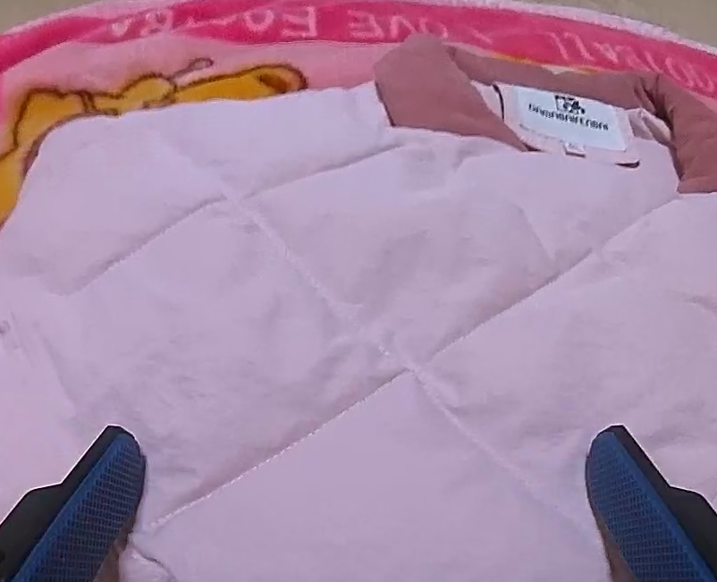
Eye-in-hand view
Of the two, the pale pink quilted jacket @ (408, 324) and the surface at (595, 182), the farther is the surface at (595, 182).
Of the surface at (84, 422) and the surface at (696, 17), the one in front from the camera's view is the surface at (84, 422).
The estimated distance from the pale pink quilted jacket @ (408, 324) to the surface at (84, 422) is 0.085 meters.
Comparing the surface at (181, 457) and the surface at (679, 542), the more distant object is the surface at (181, 457).
